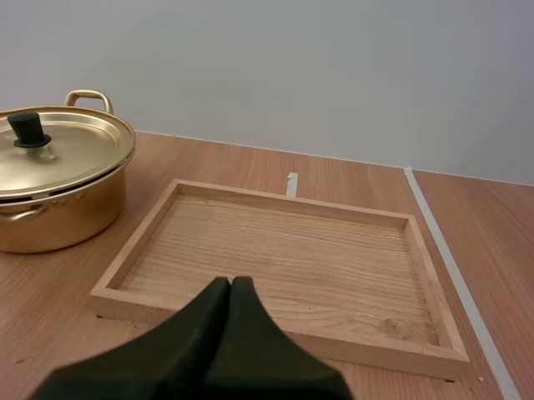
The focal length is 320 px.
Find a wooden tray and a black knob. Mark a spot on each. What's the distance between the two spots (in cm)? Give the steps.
Wooden tray: pixel (344, 274), depth ≈ 28.2 cm
Black knob: pixel (27, 125), depth ≈ 26.9 cm
Offset across the image ≈ 29.8 cm
Depth offset = 28.2 - 26.9 = 1.3 cm
Total distance = sqrt(offset across the image^2 + depth offset^2) = sqrt(29.8^2 + 1.3^2) = 29.8 cm
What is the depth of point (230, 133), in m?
0.477
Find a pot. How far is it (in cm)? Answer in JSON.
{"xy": [65, 154], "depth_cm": 27.7}
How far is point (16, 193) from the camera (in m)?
0.230
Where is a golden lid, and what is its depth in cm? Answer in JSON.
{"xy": [84, 143], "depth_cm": 30.0}
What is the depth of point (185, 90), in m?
0.444
